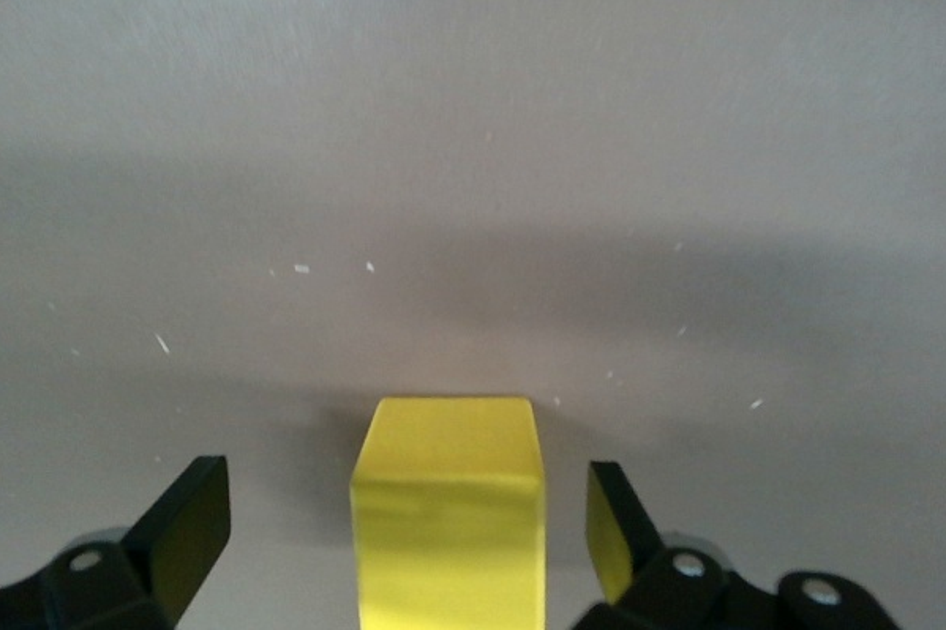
What depth does the camera see the block at <450, 523> at (inches)? Return JSON. -> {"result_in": 6.0}
lateral/vertical alignment correction for the block at <450, 523>
In inches, please. Return JSON. Use signs: + is left and down. -> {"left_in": -0.4, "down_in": 0.2}
